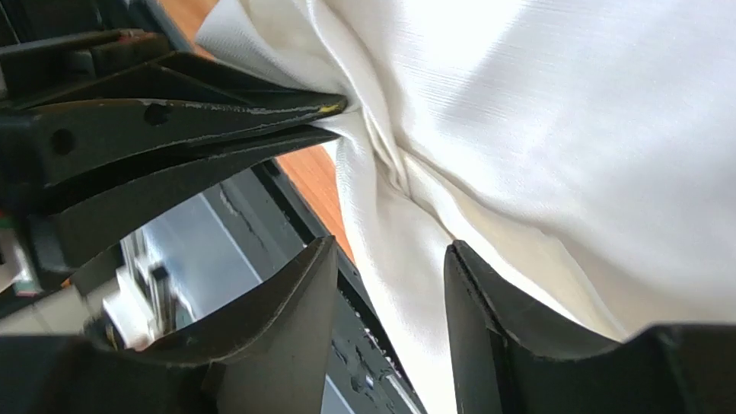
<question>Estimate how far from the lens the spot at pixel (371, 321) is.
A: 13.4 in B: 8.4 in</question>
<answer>A</answer>
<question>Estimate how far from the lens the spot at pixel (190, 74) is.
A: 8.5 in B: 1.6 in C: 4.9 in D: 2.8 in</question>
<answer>A</answer>
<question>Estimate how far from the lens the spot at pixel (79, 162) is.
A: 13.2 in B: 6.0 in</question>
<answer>B</answer>
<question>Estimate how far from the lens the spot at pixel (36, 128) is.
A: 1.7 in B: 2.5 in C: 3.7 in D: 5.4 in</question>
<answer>D</answer>
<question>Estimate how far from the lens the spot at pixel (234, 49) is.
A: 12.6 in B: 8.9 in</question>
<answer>B</answer>
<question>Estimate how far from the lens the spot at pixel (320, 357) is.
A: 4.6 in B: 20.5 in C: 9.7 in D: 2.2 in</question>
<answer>A</answer>
